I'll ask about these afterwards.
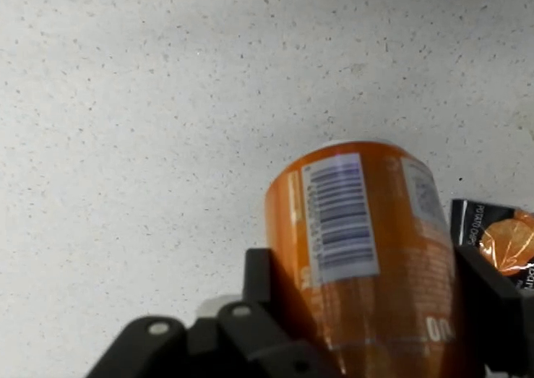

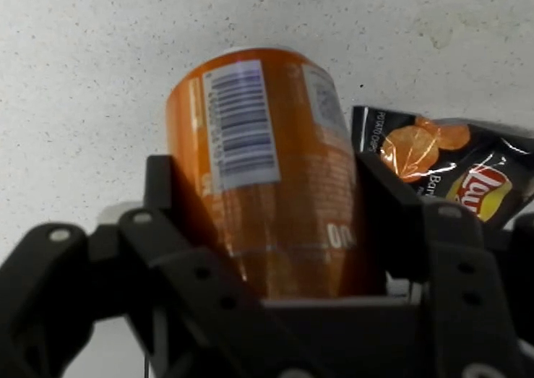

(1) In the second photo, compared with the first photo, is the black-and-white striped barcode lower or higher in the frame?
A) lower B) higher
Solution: B) higher
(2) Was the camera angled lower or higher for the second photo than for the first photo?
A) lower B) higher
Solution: A) lower
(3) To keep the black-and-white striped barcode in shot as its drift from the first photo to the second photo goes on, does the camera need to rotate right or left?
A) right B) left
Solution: B) left
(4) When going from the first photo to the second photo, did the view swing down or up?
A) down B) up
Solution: A) down
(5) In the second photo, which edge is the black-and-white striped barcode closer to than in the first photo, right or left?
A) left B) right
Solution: A) left
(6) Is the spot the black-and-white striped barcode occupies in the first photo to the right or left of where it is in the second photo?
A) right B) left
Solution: A) right
